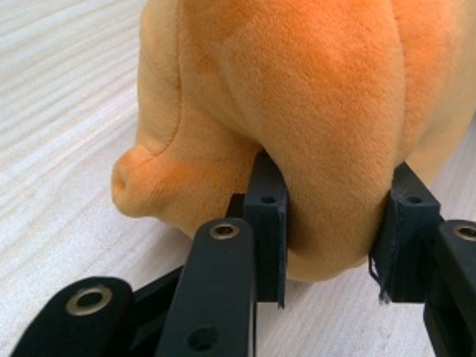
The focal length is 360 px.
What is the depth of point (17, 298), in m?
0.123
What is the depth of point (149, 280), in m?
0.136
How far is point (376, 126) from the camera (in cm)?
7.6
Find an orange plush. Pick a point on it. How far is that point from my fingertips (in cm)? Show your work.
Where the fingertips would meet: at (324, 182), depth: about 11.4 cm
Orange plush: at (333, 126), depth: about 7.6 cm
Forward = object depth - fingertip depth = 7.6 - 11.4 = -3.8 cm
Right of the fingertips: about -0.1 cm
Down from the fingertips: about -1.4 cm
Straight-line distance = sqrt(forward^2 + right^2 + down^2) = sqrt((-3.8)^2 + (-0.1)^2 + (-1.4)^2) = 4.1 cm
